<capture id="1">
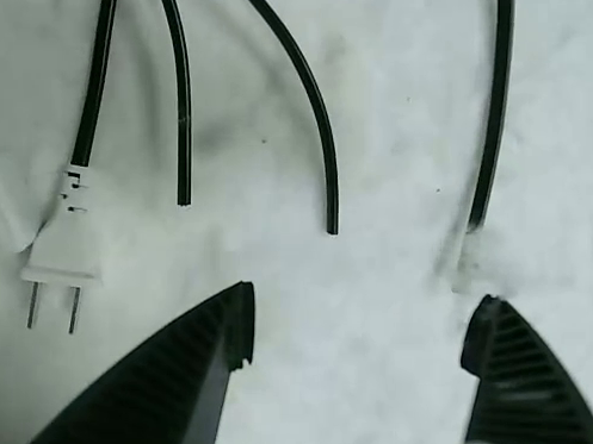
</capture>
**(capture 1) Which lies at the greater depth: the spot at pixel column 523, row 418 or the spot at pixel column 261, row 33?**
the spot at pixel column 261, row 33

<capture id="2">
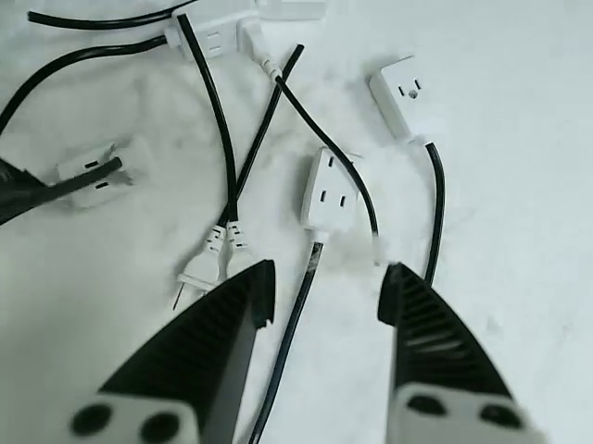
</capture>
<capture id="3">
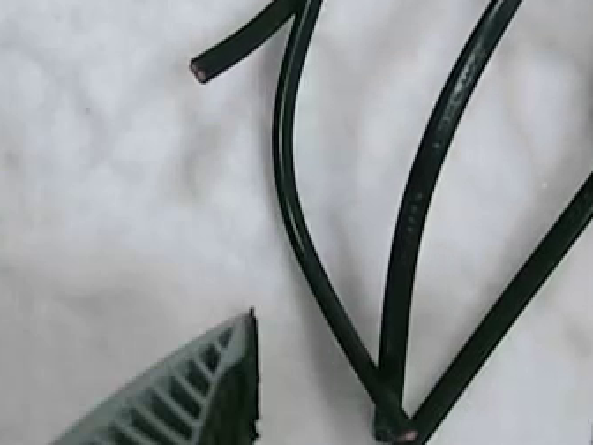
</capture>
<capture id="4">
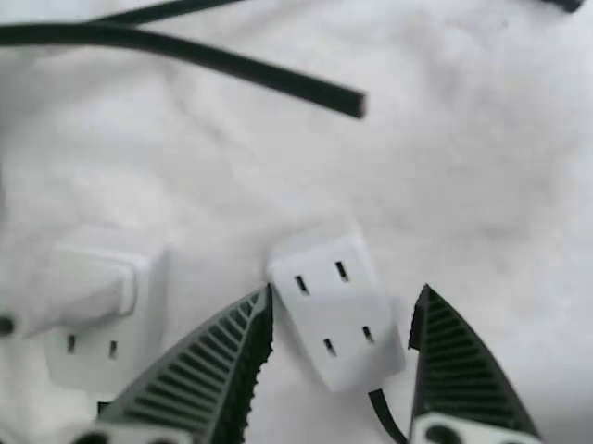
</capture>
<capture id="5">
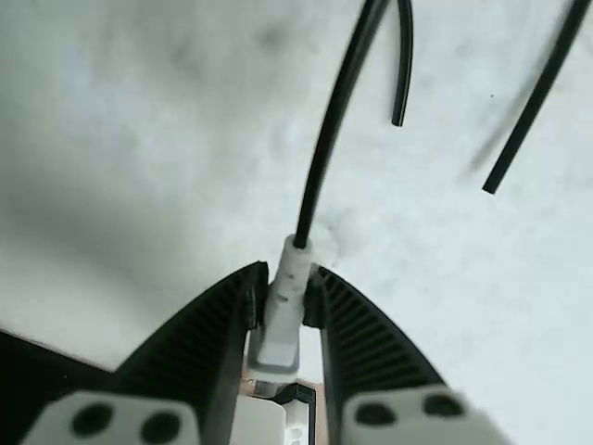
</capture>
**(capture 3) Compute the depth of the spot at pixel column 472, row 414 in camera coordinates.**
15.1 cm

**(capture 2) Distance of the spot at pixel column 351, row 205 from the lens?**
24.7 cm

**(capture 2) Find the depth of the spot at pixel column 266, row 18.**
28.0 cm

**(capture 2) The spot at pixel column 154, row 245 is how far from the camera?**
24.6 cm

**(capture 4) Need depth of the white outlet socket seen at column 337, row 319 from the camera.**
12.5 cm

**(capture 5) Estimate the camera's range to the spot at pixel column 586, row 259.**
18.5 cm

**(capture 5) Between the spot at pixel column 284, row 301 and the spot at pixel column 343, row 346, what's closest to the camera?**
the spot at pixel column 343, row 346

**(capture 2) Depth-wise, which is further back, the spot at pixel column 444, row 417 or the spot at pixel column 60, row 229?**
the spot at pixel column 60, row 229

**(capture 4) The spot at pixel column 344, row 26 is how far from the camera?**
10.5 cm

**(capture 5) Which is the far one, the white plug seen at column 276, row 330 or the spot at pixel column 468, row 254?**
the spot at pixel column 468, row 254

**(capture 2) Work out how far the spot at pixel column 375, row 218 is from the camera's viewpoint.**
25.7 cm

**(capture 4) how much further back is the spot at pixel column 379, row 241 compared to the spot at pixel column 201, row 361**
3.4 cm

